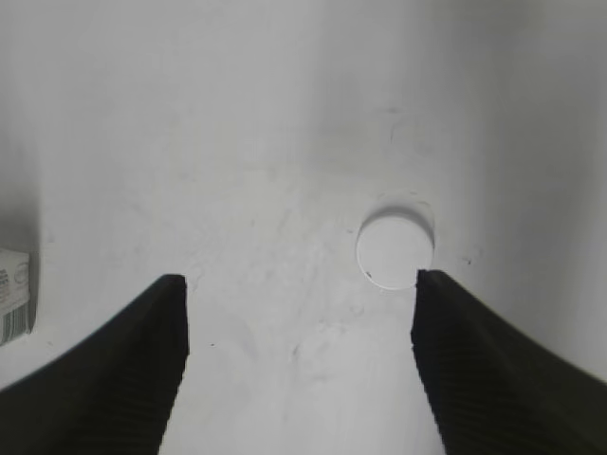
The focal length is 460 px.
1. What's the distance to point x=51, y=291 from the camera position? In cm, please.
around 29.6cm
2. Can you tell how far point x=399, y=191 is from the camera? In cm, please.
around 24.1cm
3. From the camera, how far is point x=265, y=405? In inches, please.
around 10.9in
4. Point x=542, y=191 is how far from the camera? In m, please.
around 0.228m
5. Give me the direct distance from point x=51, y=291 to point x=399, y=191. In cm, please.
around 22.4cm
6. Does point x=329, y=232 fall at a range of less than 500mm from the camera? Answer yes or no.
yes
